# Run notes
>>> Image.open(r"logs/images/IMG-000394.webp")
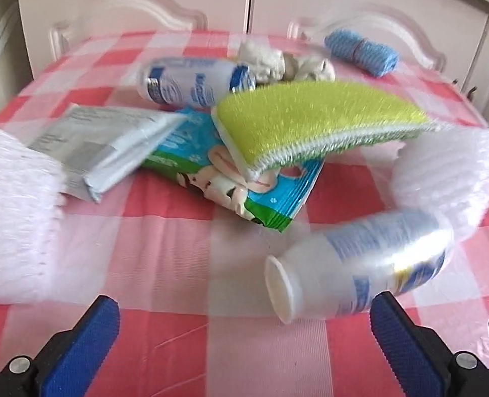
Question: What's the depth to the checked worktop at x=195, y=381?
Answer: 115 mm.

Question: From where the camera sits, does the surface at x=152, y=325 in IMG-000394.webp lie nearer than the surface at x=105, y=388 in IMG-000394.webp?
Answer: No.

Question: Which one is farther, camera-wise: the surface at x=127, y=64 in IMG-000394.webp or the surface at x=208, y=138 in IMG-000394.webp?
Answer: The surface at x=127, y=64 in IMG-000394.webp.

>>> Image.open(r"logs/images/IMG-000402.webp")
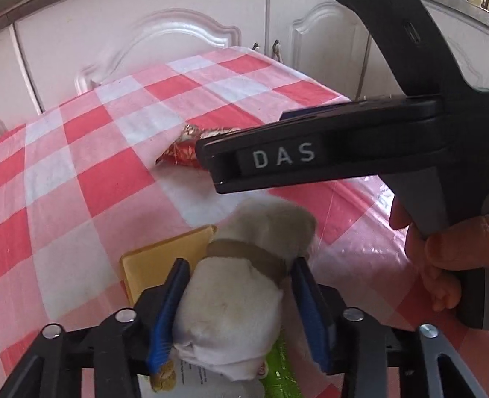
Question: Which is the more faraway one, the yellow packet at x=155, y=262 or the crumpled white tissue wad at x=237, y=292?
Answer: The yellow packet.

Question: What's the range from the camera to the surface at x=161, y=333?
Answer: 76 mm.

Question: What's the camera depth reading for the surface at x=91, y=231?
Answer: 155 mm.

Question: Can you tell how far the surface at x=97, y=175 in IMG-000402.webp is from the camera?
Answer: 190 mm.

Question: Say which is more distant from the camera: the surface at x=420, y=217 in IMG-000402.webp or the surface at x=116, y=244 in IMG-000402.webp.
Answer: The surface at x=116, y=244 in IMG-000402.webp.

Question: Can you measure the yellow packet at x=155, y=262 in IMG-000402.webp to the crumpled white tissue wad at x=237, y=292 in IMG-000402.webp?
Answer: 56 mm.

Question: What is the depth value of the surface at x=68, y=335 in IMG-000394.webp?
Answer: 78 mm.

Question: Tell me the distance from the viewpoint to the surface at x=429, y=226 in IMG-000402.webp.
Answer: 97 mm.

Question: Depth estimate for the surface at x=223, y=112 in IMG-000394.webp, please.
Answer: 191 mm.

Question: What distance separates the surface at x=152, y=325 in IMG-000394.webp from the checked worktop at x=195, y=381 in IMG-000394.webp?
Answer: 33 mm.

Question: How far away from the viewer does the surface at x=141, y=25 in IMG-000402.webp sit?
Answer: 294 mm.

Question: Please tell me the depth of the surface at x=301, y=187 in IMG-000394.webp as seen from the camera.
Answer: 183 mm.

